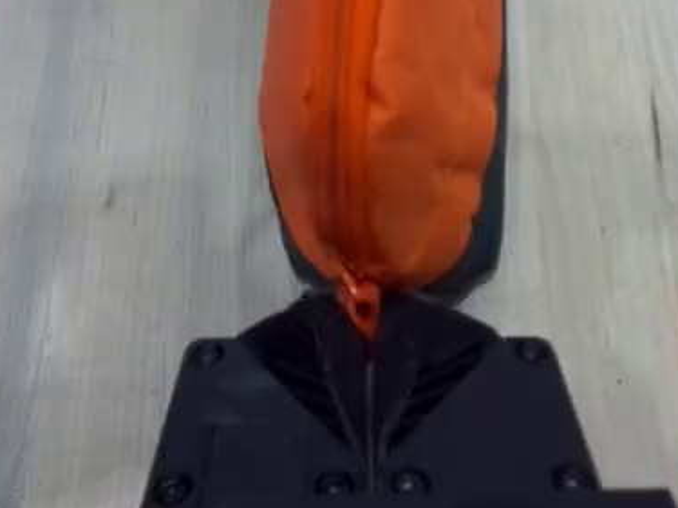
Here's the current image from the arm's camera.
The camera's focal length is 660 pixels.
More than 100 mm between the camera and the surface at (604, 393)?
yes
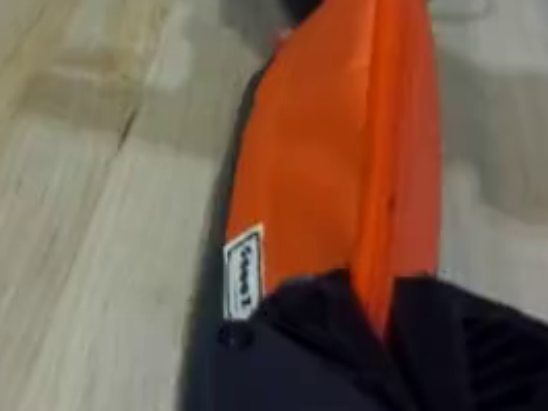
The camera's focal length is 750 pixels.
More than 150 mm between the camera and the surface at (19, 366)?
yes
